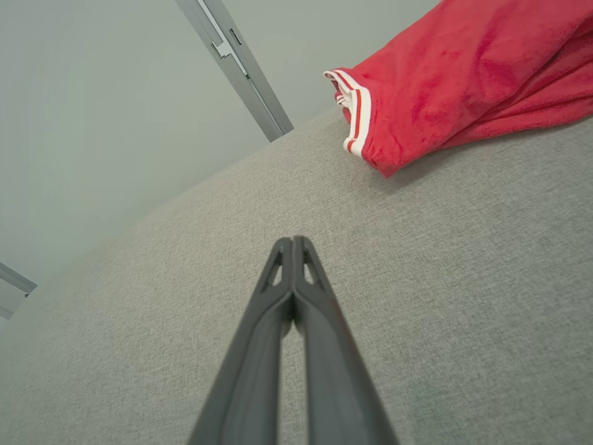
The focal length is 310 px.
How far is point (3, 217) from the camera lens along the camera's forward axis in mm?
718

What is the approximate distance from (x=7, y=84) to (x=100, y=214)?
0.314m

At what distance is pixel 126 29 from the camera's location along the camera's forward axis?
546 millimetres

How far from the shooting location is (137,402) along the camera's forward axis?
210mm

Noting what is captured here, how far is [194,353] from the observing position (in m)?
0.216

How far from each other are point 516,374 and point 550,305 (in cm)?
3.8

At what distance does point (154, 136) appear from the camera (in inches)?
25.76

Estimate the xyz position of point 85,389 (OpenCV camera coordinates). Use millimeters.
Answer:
(-187, 147, 246)

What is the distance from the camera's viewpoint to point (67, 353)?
301mm

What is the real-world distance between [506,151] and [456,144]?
0.106 feet

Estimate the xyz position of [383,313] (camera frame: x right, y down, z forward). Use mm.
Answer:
(50, 52, 174)

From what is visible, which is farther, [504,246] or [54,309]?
[54,309]

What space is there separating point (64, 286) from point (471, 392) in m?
0.534

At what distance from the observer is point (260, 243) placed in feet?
0.879

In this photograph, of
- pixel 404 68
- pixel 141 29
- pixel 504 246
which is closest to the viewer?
pixel 504 246

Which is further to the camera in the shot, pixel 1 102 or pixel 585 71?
pixel 1 102

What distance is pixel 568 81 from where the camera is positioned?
20.3cm

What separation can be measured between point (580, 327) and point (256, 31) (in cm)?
65.0

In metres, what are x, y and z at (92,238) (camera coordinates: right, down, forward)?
(-0.542, 0.042, 0.777)

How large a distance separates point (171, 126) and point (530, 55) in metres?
0.619

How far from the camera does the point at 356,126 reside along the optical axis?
24.0 centimetres

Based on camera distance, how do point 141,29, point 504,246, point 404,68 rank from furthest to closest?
point 141,29, point 404,68, point 504,246

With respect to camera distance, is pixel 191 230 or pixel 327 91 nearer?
pixel 191 230
